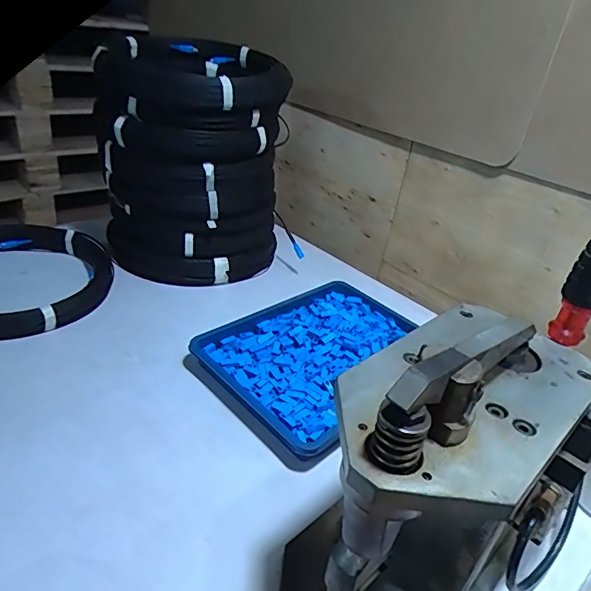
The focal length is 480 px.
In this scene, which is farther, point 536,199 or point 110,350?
point 536,199

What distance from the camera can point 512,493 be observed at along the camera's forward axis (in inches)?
10.85

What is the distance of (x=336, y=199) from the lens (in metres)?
1.080

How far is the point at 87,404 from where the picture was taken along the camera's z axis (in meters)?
0.568

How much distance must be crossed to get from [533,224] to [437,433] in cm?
62.5

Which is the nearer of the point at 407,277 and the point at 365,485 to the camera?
the point at 365,485

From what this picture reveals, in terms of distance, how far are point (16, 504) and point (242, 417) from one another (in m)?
0.244

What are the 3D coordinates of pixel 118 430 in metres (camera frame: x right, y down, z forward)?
(-0.203, 0.155, 0.552)

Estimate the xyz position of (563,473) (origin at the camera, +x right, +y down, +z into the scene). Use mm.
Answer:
(224, 149, 401)

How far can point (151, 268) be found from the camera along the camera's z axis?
83.5 cm

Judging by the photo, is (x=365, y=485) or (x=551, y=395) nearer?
(x=365, y=485)

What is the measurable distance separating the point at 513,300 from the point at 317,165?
496mm

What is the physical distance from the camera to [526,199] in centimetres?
79.8

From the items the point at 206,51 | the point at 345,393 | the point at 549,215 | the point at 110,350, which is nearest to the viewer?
the point at 345,393

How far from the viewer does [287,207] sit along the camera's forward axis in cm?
123.1

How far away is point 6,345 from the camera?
2.084 ft

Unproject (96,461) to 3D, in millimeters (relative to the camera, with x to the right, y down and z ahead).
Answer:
(-214, 178, 516)

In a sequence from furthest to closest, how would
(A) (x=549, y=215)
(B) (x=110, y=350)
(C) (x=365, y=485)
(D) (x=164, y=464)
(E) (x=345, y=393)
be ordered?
1. (A) (x=549, y=215)
2. (B) (x=110, y=350)
3. (D) (x=164, y=464)
4. (E) (x=345, y=393)
5. (C) (x=365, y=485)

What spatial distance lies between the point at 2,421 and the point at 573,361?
1.861ft

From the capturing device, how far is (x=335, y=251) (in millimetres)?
1139

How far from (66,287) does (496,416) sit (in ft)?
2.424

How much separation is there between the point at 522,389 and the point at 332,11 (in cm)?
81.4

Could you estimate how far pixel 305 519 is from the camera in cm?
48.1
